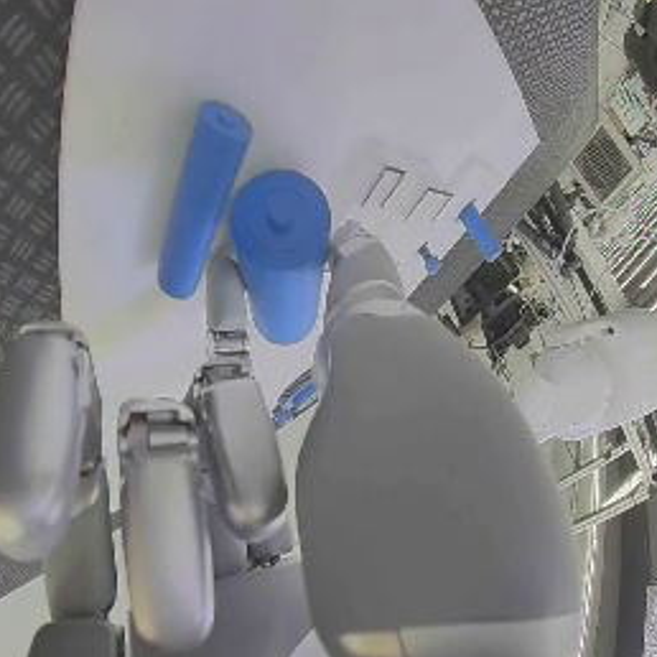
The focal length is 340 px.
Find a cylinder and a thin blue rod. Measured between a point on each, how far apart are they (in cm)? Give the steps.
Cylinder: at (283, 250), depth ≈ 10.7 cm
Thin blue rod: at (202, 202), depth ≈ 8.1 cm
Gap in the image plane ≈ 2.0 cm
Depth gap = 10.7 - 8.1 = 2.6 cm
Total distance = √(gap in the image plane² + depth gap²) = √(2.0² + 2.6²) = 3.3 cm
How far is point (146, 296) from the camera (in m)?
0.118
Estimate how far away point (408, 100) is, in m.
0.120
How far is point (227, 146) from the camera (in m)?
0.073
